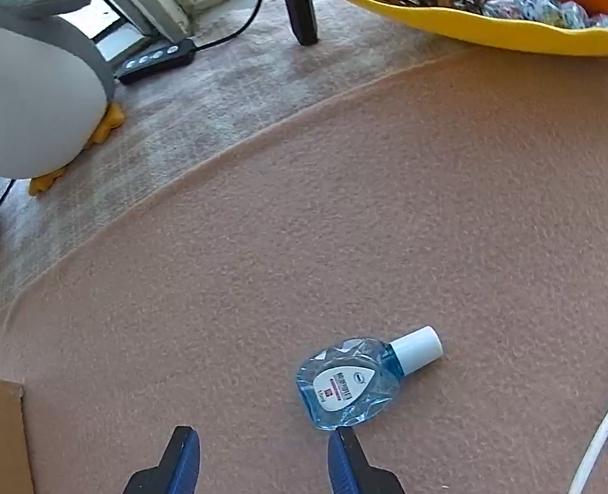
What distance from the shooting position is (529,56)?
0.603 feet

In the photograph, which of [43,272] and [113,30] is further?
[113,30]

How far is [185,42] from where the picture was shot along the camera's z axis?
0.265m

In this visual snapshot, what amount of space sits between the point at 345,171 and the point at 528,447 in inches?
5.65

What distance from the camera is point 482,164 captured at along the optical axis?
6.60 inches

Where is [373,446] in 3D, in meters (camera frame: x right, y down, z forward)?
(0.028, 0.075, 0.136)

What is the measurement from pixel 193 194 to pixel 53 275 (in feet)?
0.381

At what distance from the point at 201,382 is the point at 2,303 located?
207 millimetres

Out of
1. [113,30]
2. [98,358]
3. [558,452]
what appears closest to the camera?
[558,452]

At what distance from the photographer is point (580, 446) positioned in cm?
11.1

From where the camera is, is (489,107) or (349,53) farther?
(349,53)

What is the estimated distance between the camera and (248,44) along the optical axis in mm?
248

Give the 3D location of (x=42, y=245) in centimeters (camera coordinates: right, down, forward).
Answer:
(-19.1, -1.1, 24.7)

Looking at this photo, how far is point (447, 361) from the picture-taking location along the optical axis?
14.1 cm

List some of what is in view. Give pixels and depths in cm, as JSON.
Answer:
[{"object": "pink tabletop", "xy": [452, 180], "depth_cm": 16.9}, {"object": "small blue eye-drop bottle", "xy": [350, 381], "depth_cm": 13.3}]

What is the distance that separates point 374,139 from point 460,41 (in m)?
0.094

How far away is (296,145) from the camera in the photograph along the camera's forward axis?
20.1cm

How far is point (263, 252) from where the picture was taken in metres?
0.182
